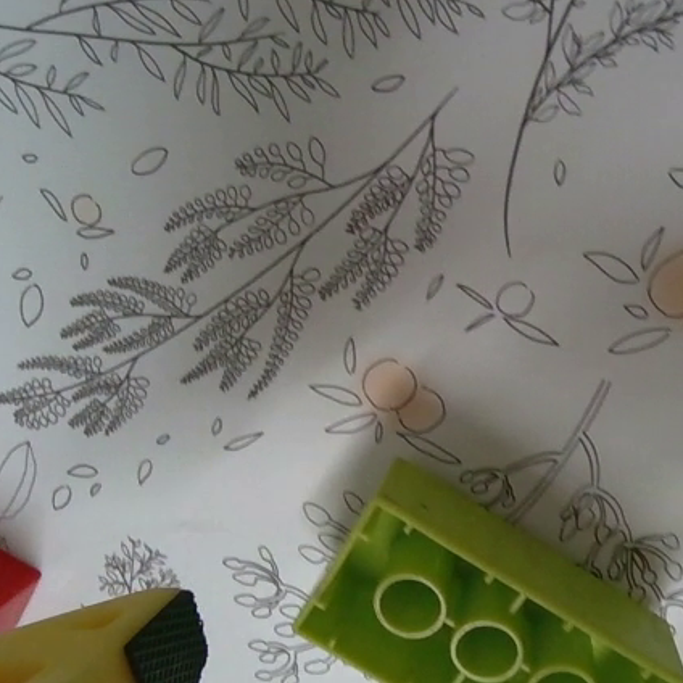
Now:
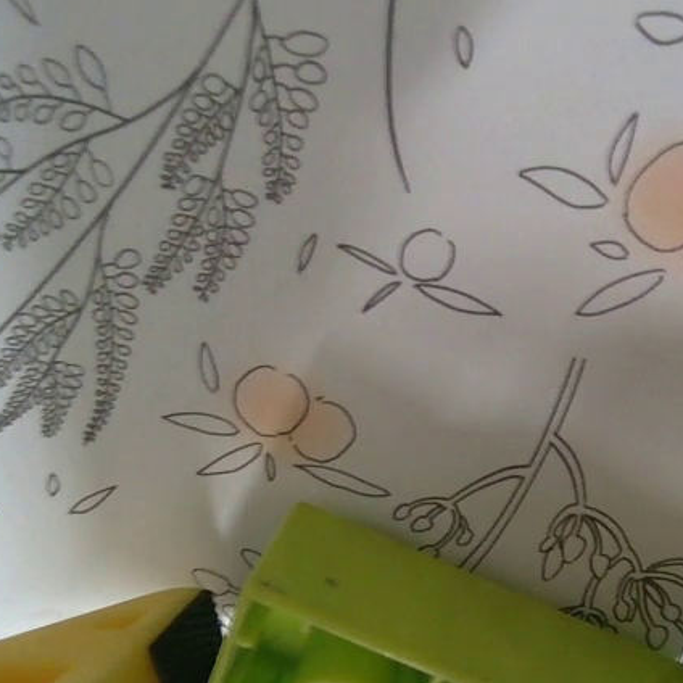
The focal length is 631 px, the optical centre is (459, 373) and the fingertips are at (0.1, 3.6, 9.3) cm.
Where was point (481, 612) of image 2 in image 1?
[518, 550]
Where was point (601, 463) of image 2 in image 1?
[612, 458]
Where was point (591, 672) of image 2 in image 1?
[591, 601]
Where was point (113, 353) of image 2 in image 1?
[285, 337]
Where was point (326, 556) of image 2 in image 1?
[418, 490]
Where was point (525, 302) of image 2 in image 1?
[576, 338]
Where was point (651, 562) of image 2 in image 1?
[639, 536]
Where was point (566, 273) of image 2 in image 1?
[605, 322]
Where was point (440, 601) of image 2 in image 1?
[492, 538]
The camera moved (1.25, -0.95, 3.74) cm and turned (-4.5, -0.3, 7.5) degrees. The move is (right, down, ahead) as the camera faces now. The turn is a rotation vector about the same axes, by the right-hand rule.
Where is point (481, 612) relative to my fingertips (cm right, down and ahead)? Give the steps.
In image 1: (518, 550)
Lens distortion: small
Without the rotation = (518, 550) rotated by (4.5, 0.3, -7.5) degrees = (539, 489)
Shift in y = 489 - 612 = -123 px
Pixels from centre = 489 - 373 = 116 px
Depth = (focal length * move down - pixels from centre * move ahead) / shift = (631 * (-0.95) - 116 * 3.74) / (-123) = (-599.45 - 433.84) / (-123) = -1033.29 / (-123) = 8.4 cm
Right of the camera = (x - centre x) * depth / focal length = (481 - 459) * 8.4 / 631 = 0.3 cm
Down from the camera = (y - centre y) * depth / focal length = (612 - 373) * 8.4 / 631 = 3.2 cm
Offset = (right, down, depth) - fingertips = (0.3, 3.2, 8.4) - (0.1, 3.6, 9.3) = (0.2, -0.4, -0.9) cm
Between the fingers? yes
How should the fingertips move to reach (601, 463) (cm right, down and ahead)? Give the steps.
In image 1: (612, 458)
Lens distortion: small
Without the rotation = (612, 458) rotated by (4.5, 0.3, -7.5) degrees = (621, 387)
Shift in y = 387 - 463 = -76 px
Pixels from centre = 387 - 373 = 14 px
Depth = (focal length * move down - pixels from centre * move ahead) / shift = (631 * (-0.95) - 14 * 3.74) / (-76) = (-599.45 - 52.36) / (-76) = -651.81 / (-76) = 8.6 cm
Right of the camera = (x - centre x) * depth / focal length = (601 - 459) * 8.6 / 631 = 1.9 cm
Down from the camera = (y - centre y) * depth / focal length = (463 - 373) * 8.6 / 631 = 1.2 cm
Offset = (right, down, depth) - fingertips = (1.9, 1.2, 8.6) - (0.1, 3.6, 9.3) = (1.8, -2.4, -0.7) cm
Between the fingers? no
